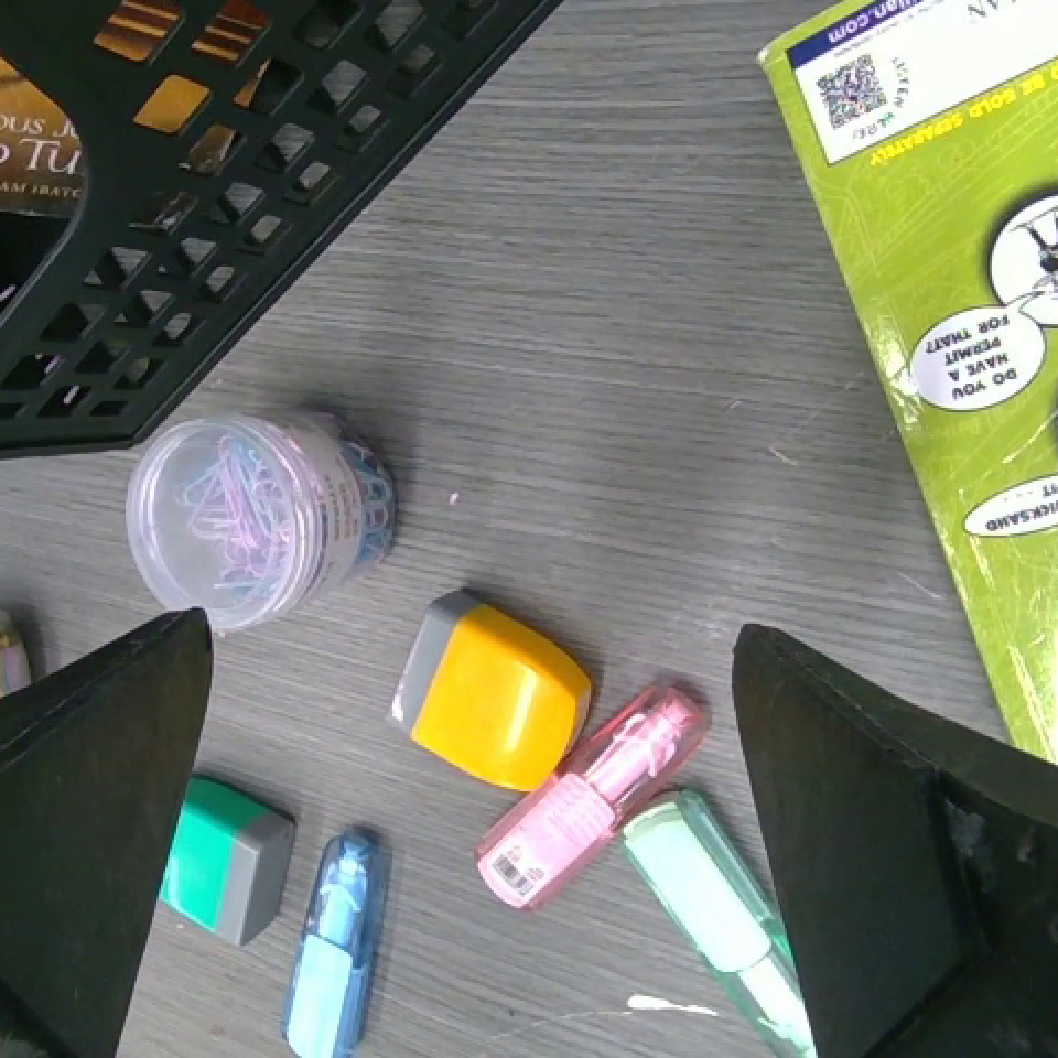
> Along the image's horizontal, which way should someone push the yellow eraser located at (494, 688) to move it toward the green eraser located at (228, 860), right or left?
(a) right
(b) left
(b) left
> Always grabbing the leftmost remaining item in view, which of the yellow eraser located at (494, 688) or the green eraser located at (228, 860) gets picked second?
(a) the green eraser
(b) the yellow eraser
(b) the yellow eraser
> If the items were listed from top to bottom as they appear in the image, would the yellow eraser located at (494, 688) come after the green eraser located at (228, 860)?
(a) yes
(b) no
(b) no
